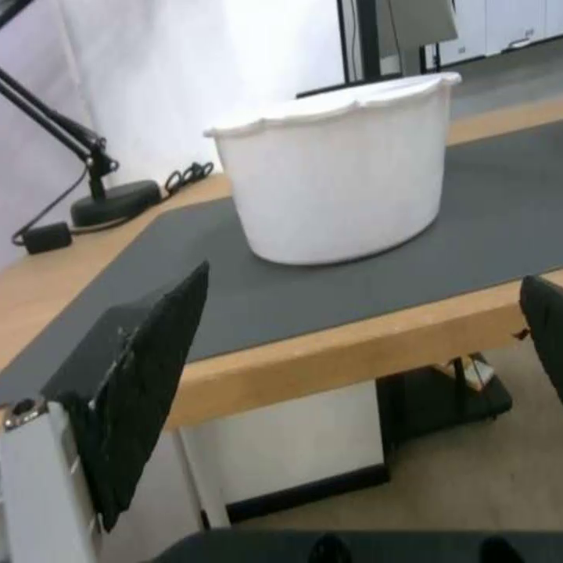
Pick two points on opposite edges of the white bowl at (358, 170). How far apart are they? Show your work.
Physical size ≈ 18.3 cm
Endpoints: (235, 201), (444, 150)
Apparent size = √((444 - 235)² + (201 - 150)²) = 215 px
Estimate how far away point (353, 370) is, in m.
0.250
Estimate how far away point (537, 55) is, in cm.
303.7
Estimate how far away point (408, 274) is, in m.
0.288
